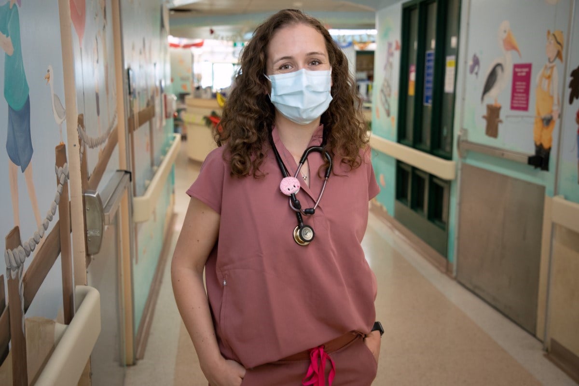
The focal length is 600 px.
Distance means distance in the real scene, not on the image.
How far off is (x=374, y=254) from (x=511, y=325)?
1821mm

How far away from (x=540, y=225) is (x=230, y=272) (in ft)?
9.10

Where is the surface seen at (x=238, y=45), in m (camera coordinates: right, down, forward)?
(-1.65, -4.73, 19.17)

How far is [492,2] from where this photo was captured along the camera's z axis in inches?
168

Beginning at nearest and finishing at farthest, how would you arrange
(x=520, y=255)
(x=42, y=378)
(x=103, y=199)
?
(x=42, y=378)
(x=103, y=199)
(x=520, y=255)

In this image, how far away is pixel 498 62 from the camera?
420cm

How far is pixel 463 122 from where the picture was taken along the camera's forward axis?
4.77 meters

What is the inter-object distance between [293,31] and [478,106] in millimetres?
3196

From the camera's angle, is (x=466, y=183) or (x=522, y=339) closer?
(x=522, y=339)

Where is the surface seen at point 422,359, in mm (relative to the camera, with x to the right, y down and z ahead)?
(793, 991, 3555)

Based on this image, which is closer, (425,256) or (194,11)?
(425,256)

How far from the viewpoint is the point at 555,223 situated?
3521 mm

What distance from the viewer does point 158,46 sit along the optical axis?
5414 mm

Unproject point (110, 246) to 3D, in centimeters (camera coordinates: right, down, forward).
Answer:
(-80, 24, 266)

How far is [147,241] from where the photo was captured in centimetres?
426

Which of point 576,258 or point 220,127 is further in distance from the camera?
point 576,258

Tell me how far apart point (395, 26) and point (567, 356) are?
169 inches

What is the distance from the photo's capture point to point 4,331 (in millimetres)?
1034

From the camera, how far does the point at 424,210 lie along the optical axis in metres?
6.03

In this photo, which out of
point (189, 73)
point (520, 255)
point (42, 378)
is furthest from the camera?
point (189, 73)

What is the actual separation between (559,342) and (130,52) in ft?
9.62

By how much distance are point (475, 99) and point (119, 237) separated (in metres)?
2.93

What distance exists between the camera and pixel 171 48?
62.3 feet
